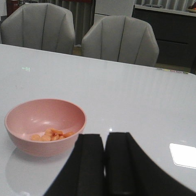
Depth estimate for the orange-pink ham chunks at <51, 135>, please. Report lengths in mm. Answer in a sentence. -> From the lens, the orange-pink ham chunks at <51, 135> is about 384 millimetres away.
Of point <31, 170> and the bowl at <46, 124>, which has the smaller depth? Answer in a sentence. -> Of point <31, 170> and the bowl at <46, 124>, the camera is closer to point <31, 170>.
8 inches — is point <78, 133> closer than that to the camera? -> no
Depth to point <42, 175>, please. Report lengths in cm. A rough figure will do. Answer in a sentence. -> From the viewpoint of this photo, point <42, 175> is 31 centimetres away.
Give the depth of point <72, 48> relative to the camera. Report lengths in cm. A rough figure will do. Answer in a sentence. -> The z-distance from the camera to point <72, 48> is 123 centimetres.
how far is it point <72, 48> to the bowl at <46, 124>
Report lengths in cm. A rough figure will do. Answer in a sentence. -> Point <72, 48> and the bowl at <46, 124> sit about 90 centimetres from each other.
